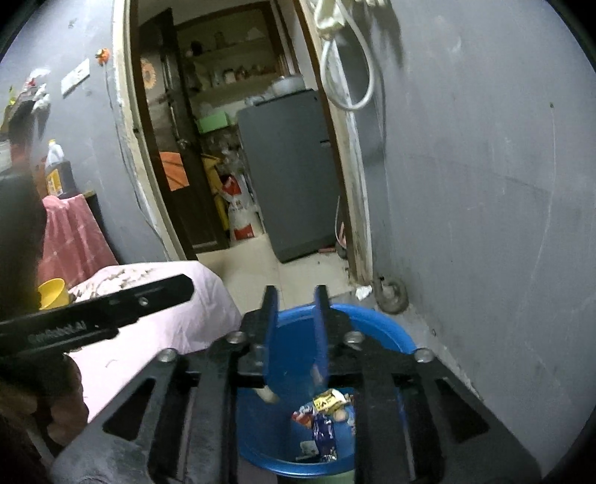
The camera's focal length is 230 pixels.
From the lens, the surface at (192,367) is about 6.4 centimeters away.
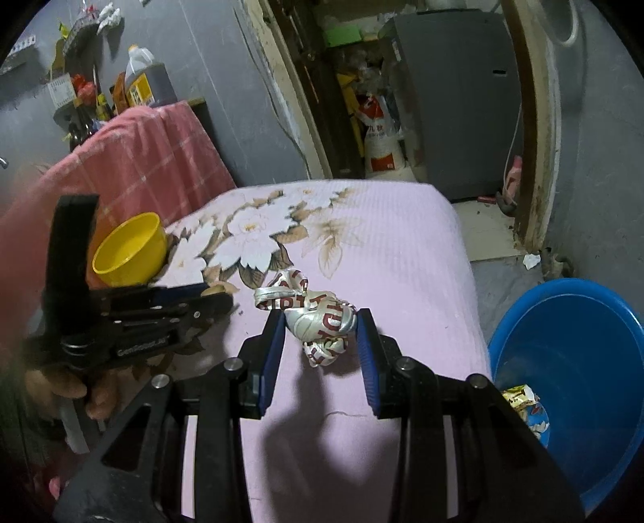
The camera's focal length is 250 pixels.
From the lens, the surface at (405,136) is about 120.7 centimeters away.
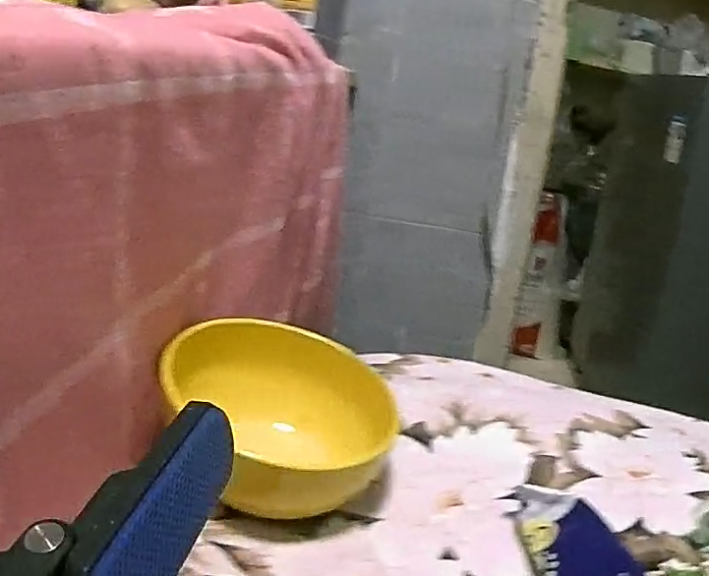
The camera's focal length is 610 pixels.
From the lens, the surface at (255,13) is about 43.4 centimeters away.
